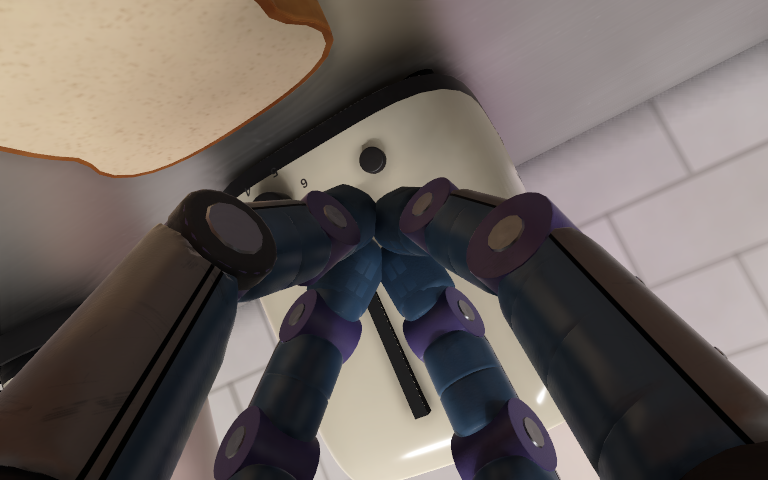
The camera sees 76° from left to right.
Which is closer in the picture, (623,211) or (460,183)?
(460,183)

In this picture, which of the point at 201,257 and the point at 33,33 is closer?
the point at 201,257

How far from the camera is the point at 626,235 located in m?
0.59

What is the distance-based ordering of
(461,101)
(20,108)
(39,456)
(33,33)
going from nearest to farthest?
1. (39,456)
2. (33,33)
3. (20,108)
4. (461,101)

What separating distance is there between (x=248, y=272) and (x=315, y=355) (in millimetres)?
62

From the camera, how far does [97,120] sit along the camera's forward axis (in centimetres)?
16.4

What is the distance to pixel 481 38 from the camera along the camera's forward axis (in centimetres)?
25.4

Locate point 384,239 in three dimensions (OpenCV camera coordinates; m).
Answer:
(0.000, 0.000, 0.158)

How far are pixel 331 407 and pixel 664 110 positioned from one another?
0.53m

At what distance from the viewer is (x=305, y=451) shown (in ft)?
0.46

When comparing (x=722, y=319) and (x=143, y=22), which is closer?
(x=143, y=22)

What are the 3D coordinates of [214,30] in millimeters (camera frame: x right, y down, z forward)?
(-51, -62, 147)

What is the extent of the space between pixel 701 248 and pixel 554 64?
1.167 ft

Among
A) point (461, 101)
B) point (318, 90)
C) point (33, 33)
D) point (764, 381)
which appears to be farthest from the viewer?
point (764, 381)

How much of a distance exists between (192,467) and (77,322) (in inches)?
16.16

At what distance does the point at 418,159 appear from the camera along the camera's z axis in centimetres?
23.9

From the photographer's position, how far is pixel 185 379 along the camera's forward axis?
0.227 feet

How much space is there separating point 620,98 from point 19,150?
52.1 centimetres

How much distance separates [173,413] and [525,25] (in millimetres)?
260

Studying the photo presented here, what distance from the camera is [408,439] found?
0.799 feet

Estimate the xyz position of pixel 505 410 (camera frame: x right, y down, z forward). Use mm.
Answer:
(34, 47, 137)

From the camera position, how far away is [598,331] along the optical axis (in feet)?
0.23

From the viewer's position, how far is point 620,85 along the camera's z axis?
0.46m
